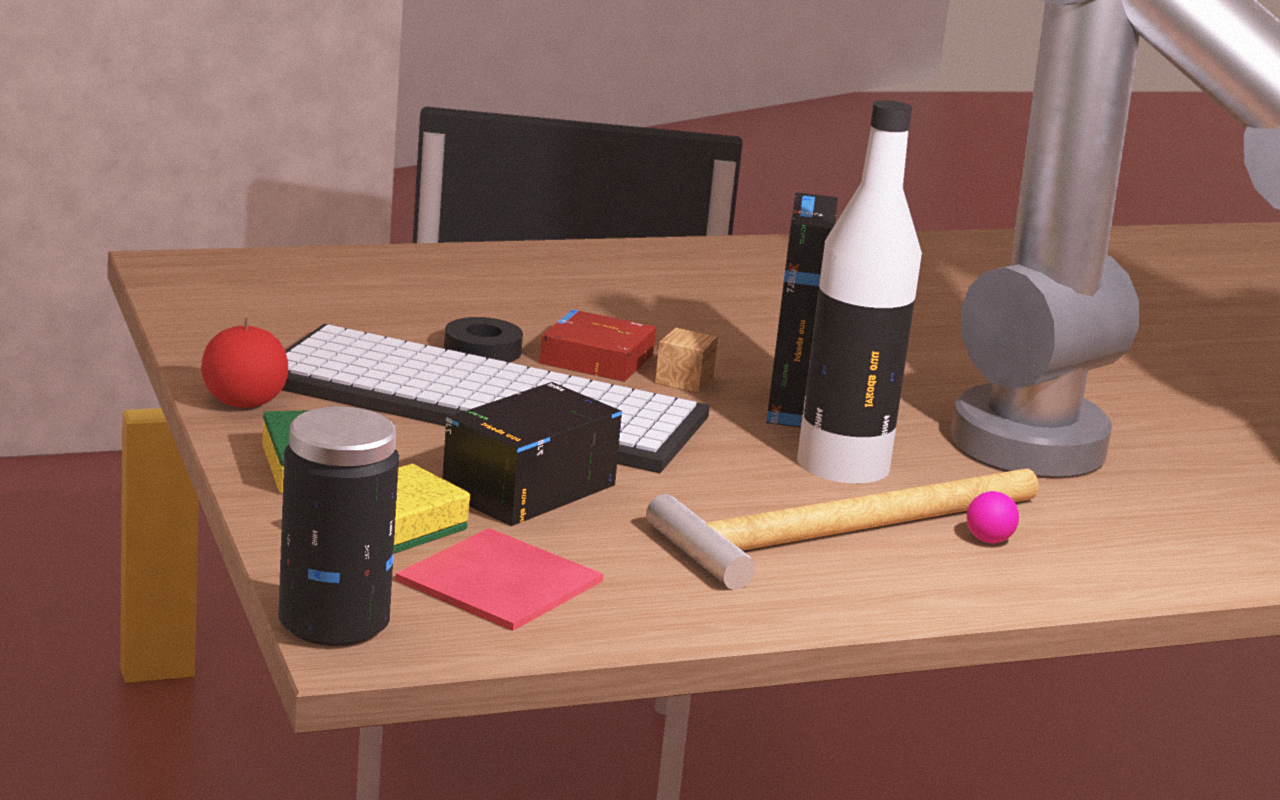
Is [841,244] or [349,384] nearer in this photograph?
[841,244]

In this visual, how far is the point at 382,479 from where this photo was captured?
1.468 m

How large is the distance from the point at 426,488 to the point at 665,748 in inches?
49.51

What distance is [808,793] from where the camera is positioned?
3.110 meters

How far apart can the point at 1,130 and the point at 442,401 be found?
202.6 centimetres

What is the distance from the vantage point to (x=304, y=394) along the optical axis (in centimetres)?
189.2

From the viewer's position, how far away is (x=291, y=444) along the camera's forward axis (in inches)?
57.83

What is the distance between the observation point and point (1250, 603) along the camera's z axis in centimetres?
169.3

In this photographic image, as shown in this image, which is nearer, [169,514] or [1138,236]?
[1138,236]

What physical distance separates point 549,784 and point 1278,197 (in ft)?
5.235

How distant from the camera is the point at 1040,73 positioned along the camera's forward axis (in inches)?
71.16

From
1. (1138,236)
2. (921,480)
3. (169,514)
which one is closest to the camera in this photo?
(921,480)

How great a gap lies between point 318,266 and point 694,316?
14.34 inches

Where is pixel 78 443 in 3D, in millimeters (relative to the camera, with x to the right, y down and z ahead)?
(-957, 74, 3897)

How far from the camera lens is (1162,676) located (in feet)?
11.552

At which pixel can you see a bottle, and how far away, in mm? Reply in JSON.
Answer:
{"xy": [863, 317], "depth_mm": 1777}

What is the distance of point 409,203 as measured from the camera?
17.624 ft

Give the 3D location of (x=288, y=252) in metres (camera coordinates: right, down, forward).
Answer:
(-0.341, -0.143, 2.220)
